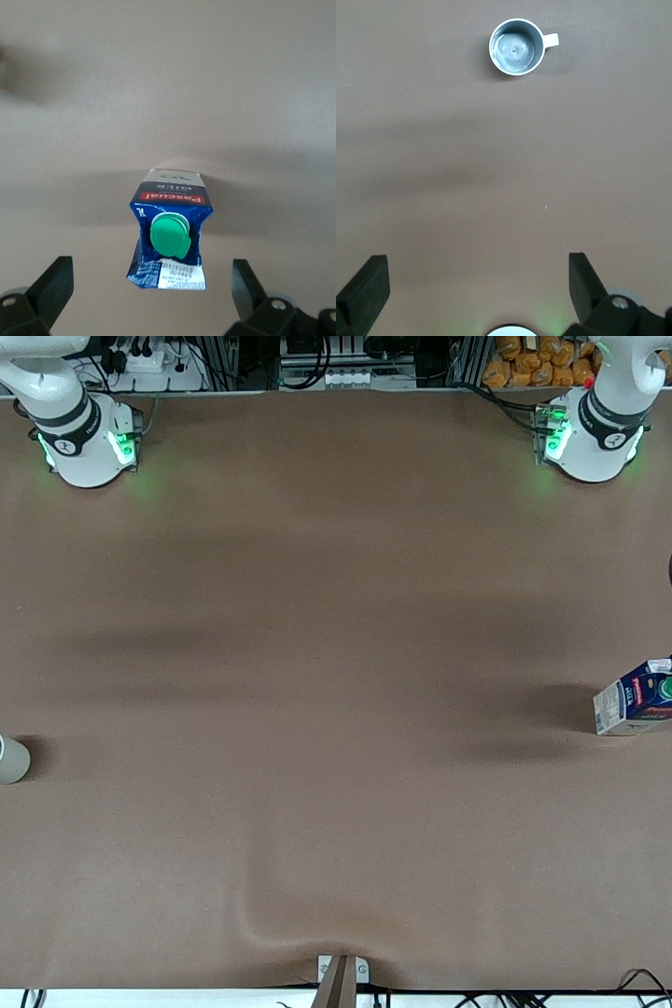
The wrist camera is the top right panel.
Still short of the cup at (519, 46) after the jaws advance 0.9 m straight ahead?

No.

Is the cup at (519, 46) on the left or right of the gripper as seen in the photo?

right

